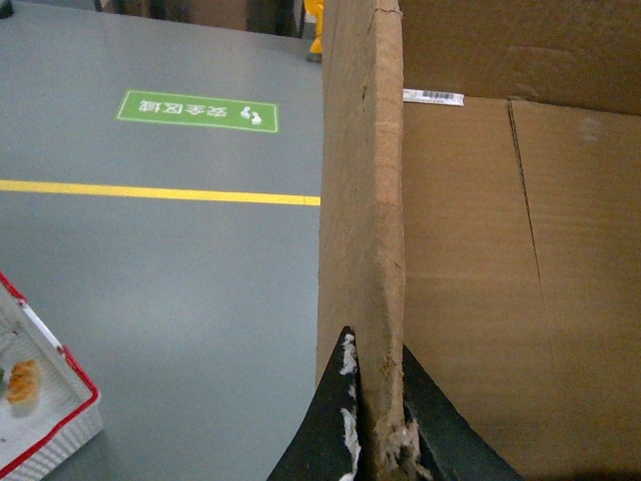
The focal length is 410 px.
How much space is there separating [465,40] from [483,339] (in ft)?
0.655

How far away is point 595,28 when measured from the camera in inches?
10.26

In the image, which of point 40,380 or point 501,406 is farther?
point 40,380

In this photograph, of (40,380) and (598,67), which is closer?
(598,67)

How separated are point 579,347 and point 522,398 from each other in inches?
2.22

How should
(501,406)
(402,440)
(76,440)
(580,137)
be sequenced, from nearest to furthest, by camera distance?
(402,440), (501,406), (580,137), (76,440)

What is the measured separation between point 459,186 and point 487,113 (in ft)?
0.236

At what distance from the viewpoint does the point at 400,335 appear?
0.236ft

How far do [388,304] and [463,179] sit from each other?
0.251 meters

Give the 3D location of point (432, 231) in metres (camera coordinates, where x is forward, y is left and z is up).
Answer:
(0.282, -0.071, 0.013)

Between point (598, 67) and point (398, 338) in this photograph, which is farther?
point (598, 67)

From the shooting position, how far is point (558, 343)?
26.6 cm

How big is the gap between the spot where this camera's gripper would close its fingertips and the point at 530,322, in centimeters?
21.1

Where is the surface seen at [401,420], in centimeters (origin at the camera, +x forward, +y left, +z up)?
(6.9, -1.2, -2.9)

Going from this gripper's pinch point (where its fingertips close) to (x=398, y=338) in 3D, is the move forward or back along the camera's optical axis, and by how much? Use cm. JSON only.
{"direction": "back", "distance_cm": 2.8}

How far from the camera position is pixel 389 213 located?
0.240ft

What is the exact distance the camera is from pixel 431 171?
29.7 cm

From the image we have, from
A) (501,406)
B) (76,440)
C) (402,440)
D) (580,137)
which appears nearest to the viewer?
(402,440)

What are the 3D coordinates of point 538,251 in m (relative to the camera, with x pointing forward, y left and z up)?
(0.288, -0.148, -0.001)

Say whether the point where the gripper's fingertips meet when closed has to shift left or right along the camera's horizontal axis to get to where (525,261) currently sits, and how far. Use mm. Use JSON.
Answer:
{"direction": "right", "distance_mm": 128}

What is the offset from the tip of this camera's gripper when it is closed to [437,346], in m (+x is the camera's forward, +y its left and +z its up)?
(0.155, -0.058, -0.038)

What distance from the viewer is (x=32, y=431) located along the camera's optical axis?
0.919 meters

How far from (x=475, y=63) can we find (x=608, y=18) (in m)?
0.080

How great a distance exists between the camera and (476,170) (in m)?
0.302

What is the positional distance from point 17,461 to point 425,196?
32.81 inches

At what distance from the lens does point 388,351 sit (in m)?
0.072

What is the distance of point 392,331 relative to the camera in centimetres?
7.1
